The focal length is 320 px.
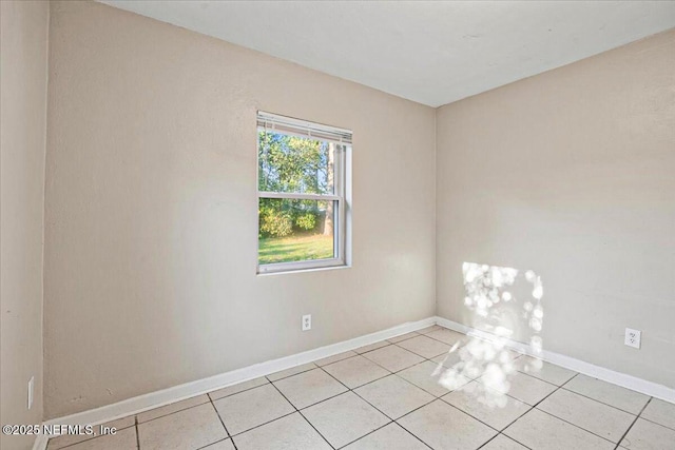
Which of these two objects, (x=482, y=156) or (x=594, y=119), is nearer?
(x=594, y=119)

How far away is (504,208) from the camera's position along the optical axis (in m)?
2.95

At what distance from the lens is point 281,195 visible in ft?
8.35

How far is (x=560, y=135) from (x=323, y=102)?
1929 mm

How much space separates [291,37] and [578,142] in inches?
89.6

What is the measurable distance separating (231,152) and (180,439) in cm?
175

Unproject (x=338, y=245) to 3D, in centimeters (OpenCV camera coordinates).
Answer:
(0, 18, 292)

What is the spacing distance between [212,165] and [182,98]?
0.45m

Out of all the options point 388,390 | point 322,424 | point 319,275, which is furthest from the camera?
point 319,275

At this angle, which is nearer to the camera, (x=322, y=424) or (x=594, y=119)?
(x=322, y=424)

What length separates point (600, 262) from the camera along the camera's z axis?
2369 millimetres

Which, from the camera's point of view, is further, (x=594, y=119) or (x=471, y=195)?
(x=471, y=195)

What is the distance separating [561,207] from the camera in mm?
2572

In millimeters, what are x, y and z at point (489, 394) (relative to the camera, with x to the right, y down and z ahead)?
(1016, 1133, 2139)

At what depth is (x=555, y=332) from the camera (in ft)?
8.52

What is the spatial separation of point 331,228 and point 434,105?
5.93ft

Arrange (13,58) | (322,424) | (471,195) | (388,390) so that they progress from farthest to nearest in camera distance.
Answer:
(471,195), (388,390), (322,424), (13,58)

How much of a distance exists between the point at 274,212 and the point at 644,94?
8.91 ft

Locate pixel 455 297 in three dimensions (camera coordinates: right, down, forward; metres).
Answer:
(1.23, 0.76, 3.36)

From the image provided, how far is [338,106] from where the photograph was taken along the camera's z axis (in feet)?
9.09

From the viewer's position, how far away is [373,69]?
262 cm

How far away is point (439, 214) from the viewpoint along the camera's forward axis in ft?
11.6

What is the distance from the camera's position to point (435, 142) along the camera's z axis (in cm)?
354
